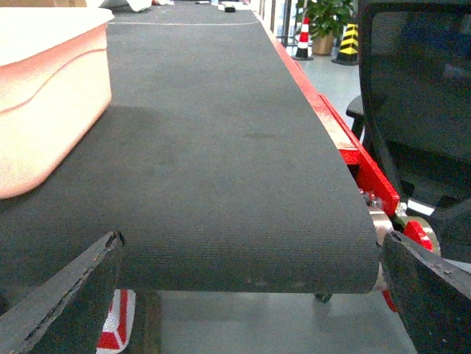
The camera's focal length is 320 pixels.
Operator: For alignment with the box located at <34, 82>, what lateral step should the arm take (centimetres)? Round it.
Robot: 18 cm left
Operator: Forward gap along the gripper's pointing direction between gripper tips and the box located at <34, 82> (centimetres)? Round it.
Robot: approximately 21 cm
